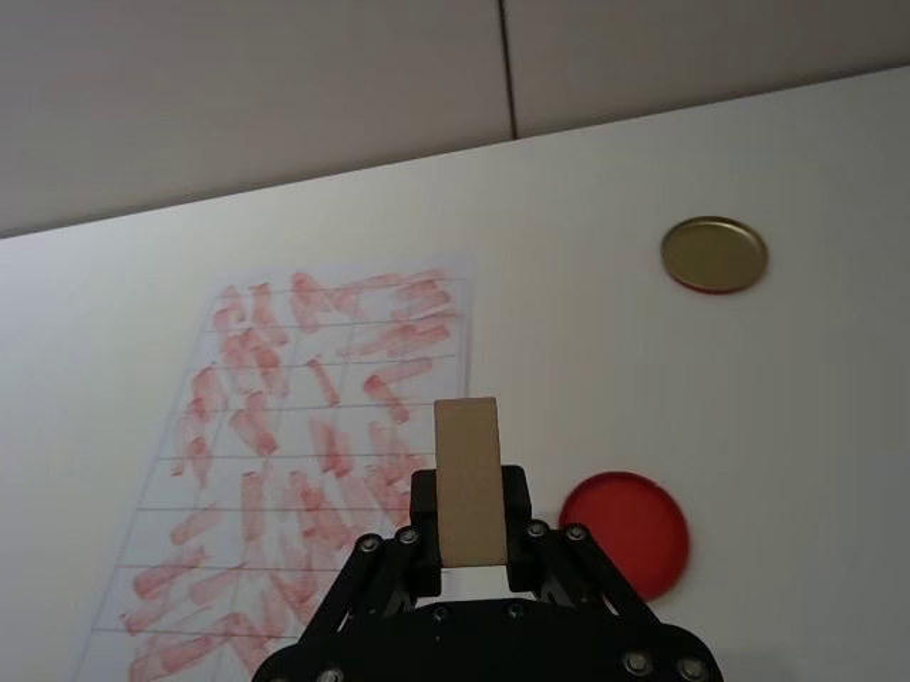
the stamp at <469, 482> span across (cm): 1.8
est. length of the stamp at <469, 482> (cm): 4.7
